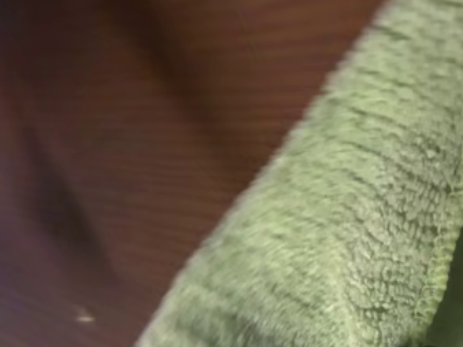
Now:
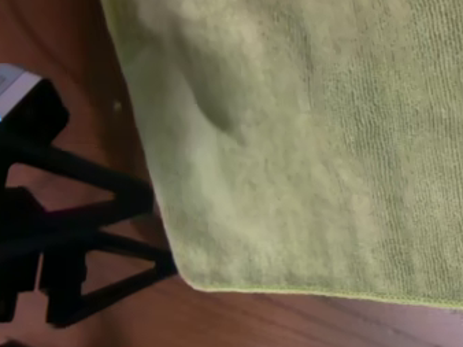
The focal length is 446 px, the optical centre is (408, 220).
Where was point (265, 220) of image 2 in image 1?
out of view
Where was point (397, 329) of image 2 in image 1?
out of view
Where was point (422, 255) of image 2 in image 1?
out of view
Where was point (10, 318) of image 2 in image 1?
out of view
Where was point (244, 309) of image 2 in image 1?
out of view
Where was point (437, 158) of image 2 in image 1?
out of view
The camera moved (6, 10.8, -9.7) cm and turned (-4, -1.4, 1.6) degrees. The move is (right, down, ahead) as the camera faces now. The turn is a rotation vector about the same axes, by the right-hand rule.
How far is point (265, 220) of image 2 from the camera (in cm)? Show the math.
Match in image 1: out of view, so can't triangulate
Estimated depth ≈ 25.5 cm
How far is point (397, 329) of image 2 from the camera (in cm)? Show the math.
Match in image 1: out of view, so can't triangulate
Estimated depth ≈ 23.1 cm
